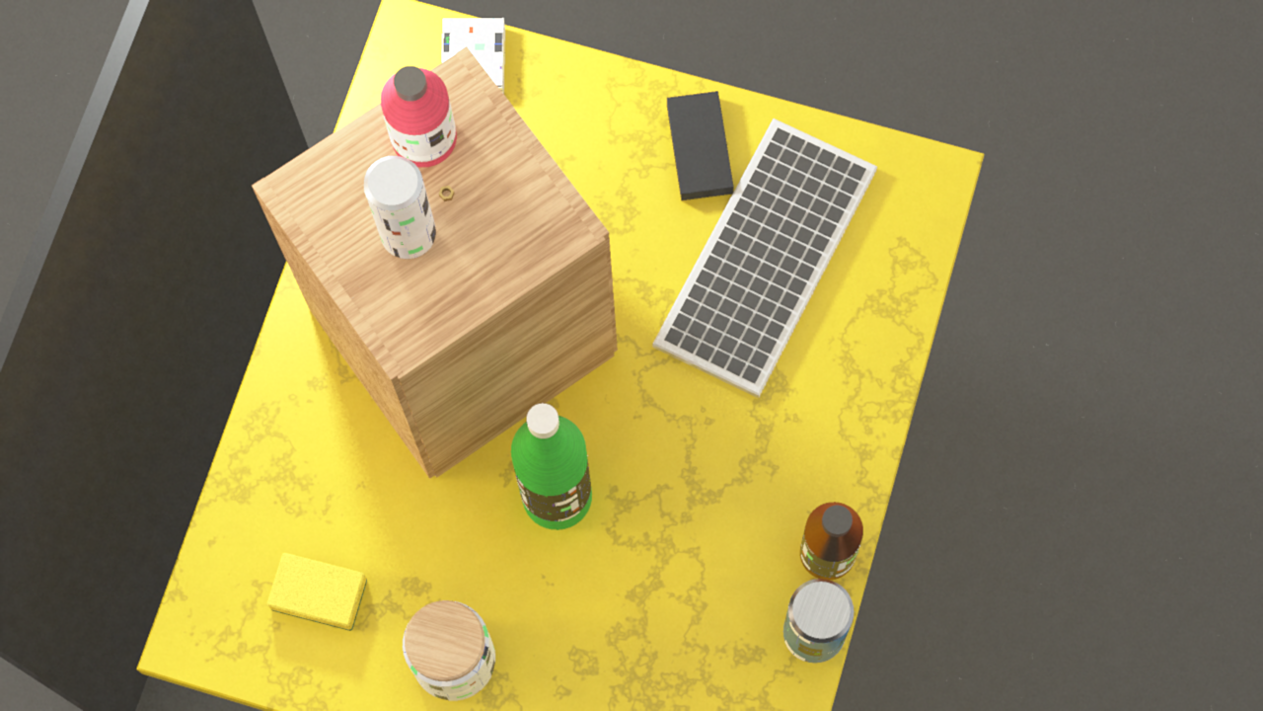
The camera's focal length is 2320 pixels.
The camera sees the keyboard at (765, 258) at a depth of 2.57 metres.
The photo places the spot at (792, 282) at a depth of 2.56 metres.
The distance from the camera to the bottle at (552, 469) comes out to 2.30 metres.
The vector from the keyboard at (765, 258) to the sponge at (317, 592) has a length of 0.61 metres.
The photo places the sponge at (317, 592) at a depth of 2.45 metres.
Measured from the camera, the spot at (400, 429) is 2.45 metres away.
